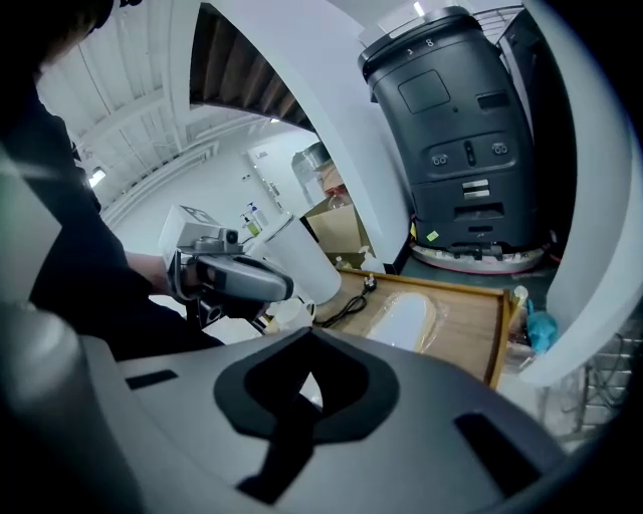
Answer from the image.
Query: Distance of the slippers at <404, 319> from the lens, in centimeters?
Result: 25 centimeters, roughly.
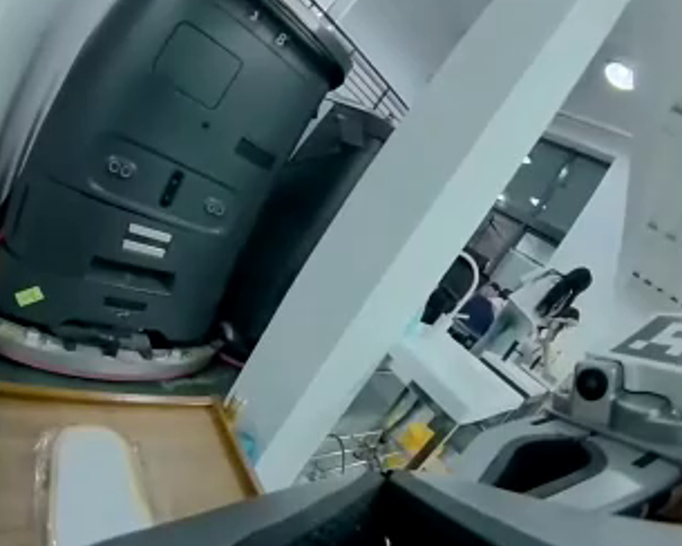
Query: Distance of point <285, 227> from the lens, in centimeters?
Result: 117 centimeters, roughly.
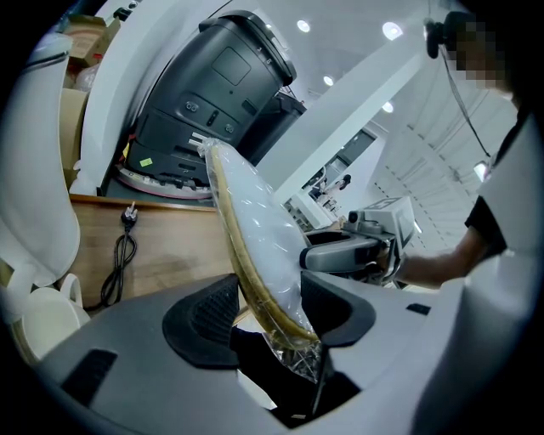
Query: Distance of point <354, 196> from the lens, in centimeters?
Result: 450 centimeters, roughly.
